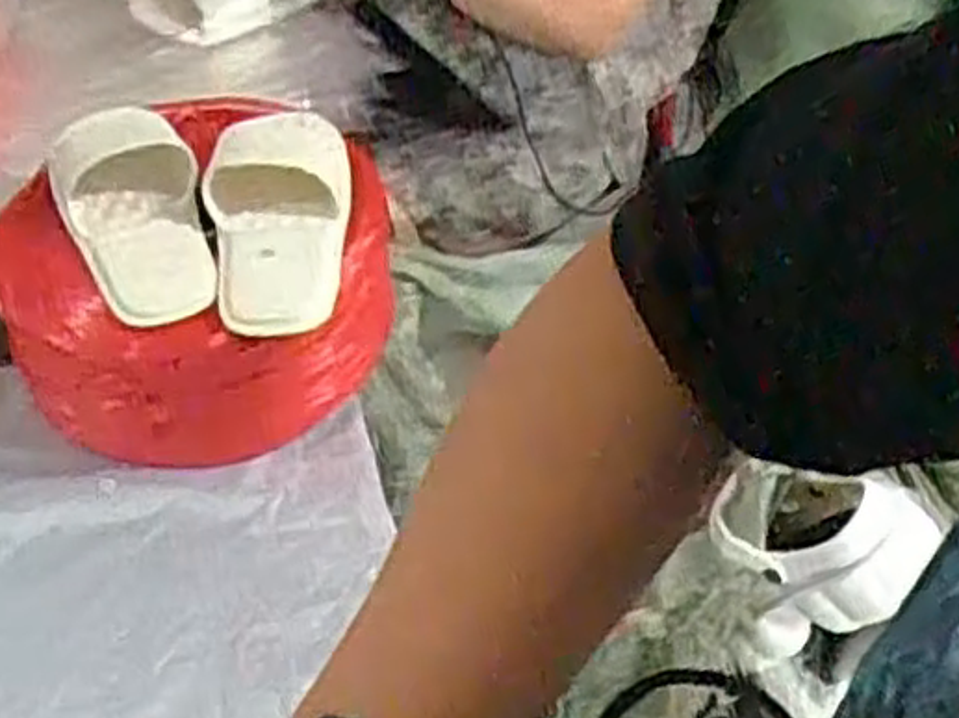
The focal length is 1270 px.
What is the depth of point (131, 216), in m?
0.894
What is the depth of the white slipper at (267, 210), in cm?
93.0
